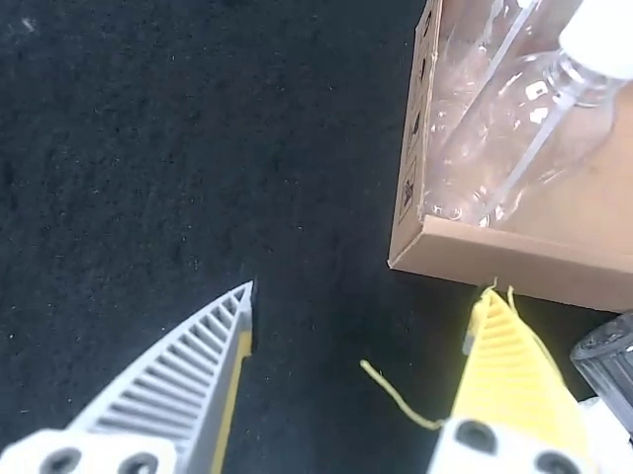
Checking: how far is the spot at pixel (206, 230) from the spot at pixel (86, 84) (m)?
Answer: Estimated: 0.102 m.
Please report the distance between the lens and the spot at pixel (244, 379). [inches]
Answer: Depth: 7.3 in.
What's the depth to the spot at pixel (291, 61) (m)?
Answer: I'd estimate 0.247 m.
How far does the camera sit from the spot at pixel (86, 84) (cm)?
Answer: About 23.0 cm from the camera.
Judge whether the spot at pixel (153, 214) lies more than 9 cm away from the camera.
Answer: Yes.
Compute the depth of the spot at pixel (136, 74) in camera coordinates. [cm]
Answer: That's 23.6 cm.
